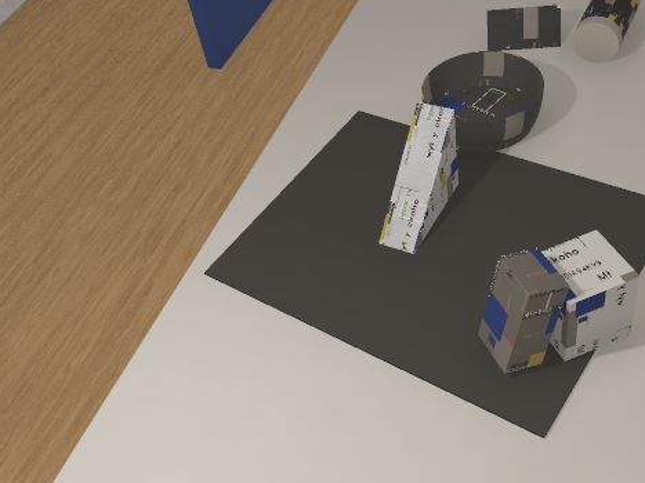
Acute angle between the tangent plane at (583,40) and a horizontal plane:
90°
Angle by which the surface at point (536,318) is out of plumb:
0°
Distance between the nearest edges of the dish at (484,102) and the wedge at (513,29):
3 inches
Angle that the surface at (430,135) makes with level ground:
43°
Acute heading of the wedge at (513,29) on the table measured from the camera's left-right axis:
8°
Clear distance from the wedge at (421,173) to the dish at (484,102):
2 inches
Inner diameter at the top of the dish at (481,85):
5 inches
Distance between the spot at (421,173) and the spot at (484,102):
8 inches
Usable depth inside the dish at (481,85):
2 inches
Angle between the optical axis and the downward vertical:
44°
